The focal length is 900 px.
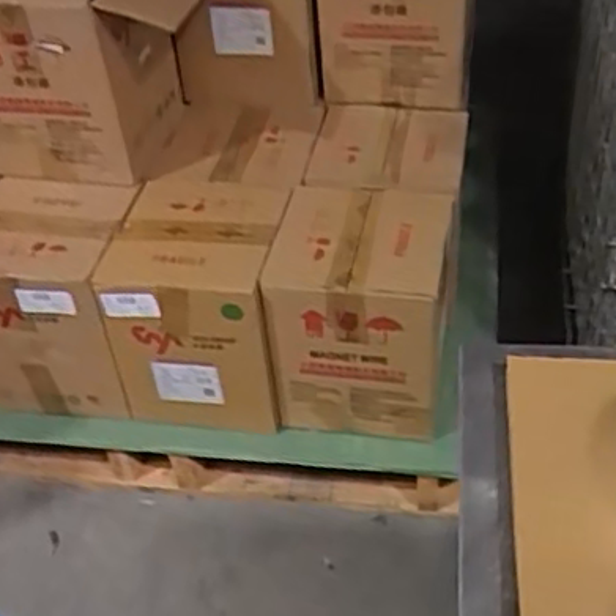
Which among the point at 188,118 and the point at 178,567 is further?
the point at 188,118

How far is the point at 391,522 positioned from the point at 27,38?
799 millimetres

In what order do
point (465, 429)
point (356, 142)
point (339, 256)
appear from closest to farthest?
point (465, 429)
point (339, 256)
point (356, 142)

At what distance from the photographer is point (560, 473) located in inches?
20.19

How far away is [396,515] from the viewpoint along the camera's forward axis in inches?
50.76

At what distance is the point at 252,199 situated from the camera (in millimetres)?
1249

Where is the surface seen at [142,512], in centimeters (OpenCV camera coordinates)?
(-23.7, 29.4, 131.8)

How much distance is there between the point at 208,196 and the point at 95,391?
0.32 m

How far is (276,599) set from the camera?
1.22 meters

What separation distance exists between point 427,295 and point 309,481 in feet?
1.20

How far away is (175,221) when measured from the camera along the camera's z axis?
1227 mm

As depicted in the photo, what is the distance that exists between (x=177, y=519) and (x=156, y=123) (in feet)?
1.89

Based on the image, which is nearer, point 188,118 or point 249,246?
point 249,246

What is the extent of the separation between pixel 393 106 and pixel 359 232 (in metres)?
0.31

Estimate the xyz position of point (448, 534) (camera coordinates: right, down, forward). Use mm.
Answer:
(194, 313, 1242)

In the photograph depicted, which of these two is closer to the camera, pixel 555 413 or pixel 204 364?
pixel 555 413

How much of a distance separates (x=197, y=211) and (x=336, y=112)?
288mm

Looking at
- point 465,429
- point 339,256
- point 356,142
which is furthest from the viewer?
point 356,142

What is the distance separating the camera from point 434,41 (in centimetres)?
130.9

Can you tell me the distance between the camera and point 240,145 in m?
1.36

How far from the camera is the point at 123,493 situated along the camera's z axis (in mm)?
1340

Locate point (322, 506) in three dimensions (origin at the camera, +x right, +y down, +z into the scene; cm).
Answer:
(2.1, 28.7, 131.0)

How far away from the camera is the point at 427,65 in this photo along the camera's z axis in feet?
4.42
